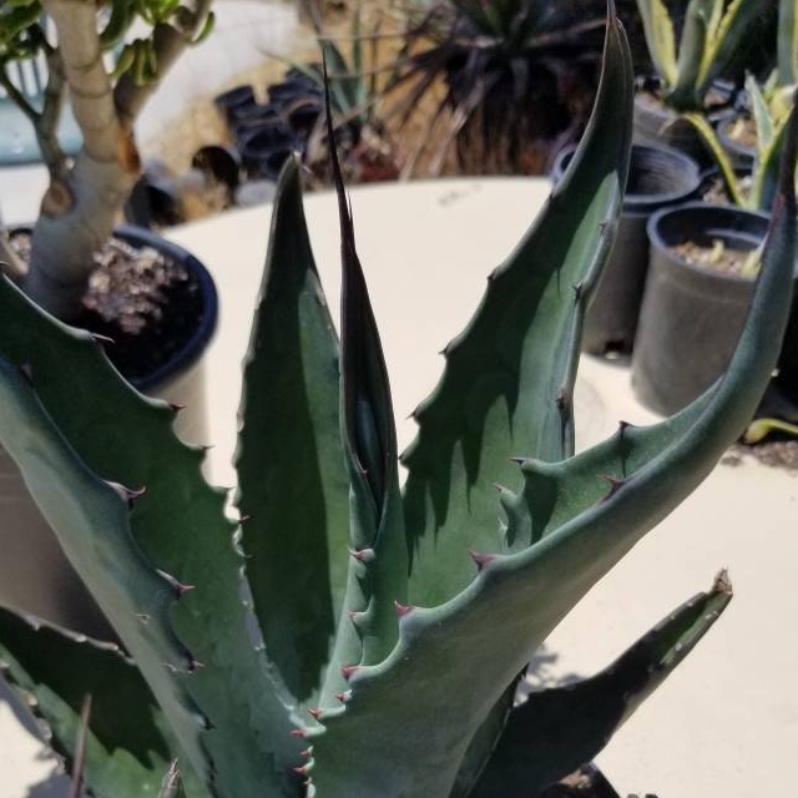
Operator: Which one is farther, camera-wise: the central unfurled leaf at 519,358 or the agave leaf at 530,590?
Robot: the central unfurled leaf
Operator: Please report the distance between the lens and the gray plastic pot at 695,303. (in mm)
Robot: 1518 millimetres
